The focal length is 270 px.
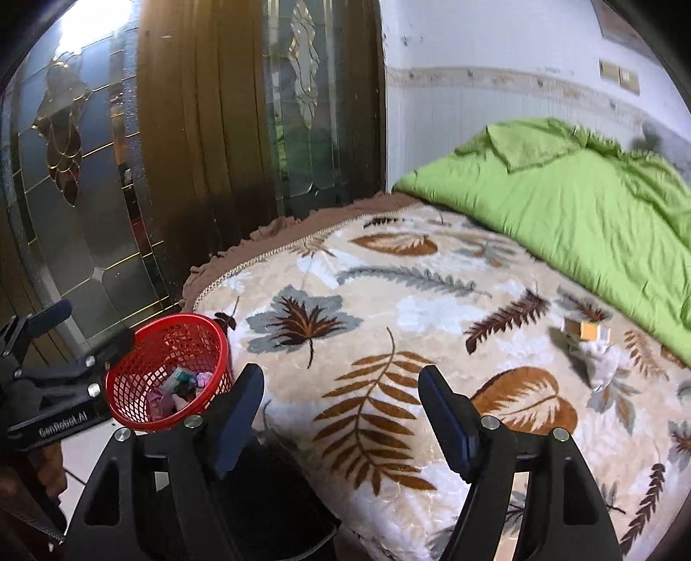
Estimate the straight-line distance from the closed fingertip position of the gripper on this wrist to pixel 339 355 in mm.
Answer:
171

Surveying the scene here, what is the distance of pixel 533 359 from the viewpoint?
27.6cm

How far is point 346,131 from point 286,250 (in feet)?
2.509

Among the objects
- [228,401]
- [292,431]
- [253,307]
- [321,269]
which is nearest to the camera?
[228,401]

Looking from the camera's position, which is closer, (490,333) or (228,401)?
(228,401)

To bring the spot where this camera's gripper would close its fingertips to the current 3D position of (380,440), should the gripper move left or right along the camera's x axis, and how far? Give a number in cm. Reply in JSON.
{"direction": "right", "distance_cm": 3.6}

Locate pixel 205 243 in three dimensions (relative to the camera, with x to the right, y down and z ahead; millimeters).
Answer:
(-450, -183, 787)

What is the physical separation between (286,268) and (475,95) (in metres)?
1.025

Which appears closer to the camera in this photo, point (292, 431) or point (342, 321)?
point (292, 431)

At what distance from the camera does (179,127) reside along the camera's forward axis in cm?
54.7

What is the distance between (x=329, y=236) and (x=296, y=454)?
0.407m

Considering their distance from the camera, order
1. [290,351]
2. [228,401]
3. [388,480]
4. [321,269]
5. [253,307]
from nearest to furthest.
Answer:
1. [228,401]
2. [388,480]
3. [290,351]
4. [253,307]
5. [321,269]

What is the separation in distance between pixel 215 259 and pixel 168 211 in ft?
1.074

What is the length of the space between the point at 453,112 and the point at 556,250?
2.553 ft

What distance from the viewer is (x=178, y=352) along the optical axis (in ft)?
1.273

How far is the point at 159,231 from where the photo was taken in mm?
665

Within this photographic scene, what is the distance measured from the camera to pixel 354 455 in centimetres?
21.7

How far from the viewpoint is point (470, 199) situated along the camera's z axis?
587mm

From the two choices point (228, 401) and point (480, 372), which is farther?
point (480, 372)

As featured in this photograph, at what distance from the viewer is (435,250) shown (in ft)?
1.624

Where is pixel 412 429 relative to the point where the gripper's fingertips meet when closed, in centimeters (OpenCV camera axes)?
(6.6, 8.7, 9.1)

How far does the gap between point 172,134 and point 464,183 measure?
2.750 feet

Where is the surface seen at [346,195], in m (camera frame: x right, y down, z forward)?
(0.024, -0.456, 1.119)

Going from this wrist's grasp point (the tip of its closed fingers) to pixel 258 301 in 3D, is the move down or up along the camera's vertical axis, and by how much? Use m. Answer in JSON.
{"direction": "up", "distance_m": 0.031}

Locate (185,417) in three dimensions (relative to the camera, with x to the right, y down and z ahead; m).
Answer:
(-0.169, 0.129, 0.230)

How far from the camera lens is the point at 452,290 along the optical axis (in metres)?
0.393

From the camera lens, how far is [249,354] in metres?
0.316
